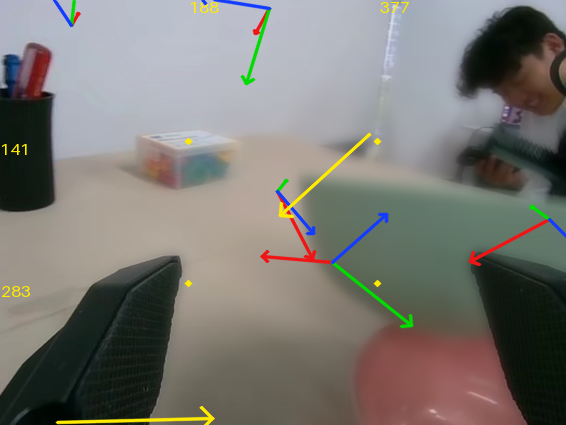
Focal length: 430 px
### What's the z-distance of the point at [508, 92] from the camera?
roughly 944 mm

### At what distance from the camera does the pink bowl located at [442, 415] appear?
roughly 222 mm

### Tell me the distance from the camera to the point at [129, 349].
roughly 71 mm

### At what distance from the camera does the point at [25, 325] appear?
roughly 286 mm

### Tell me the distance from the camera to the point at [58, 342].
roughly 64 mm

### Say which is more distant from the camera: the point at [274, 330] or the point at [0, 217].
the point at [0, 217]

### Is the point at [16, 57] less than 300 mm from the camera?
no

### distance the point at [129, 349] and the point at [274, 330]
roughly 233 mm

